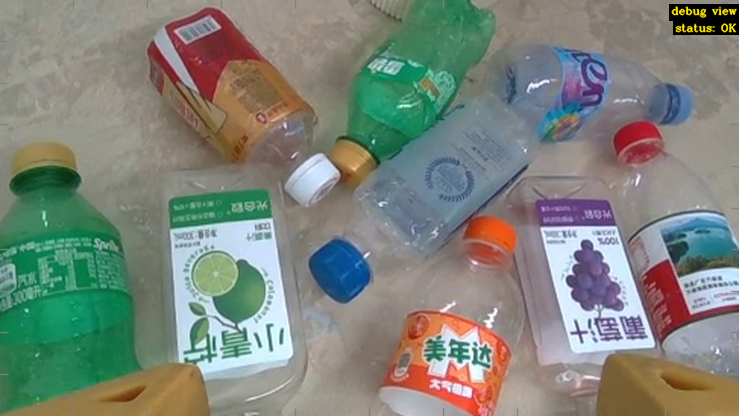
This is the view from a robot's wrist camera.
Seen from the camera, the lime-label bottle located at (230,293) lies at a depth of 0.292 metres.
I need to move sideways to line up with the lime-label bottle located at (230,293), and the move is 0.083 metres to the left.
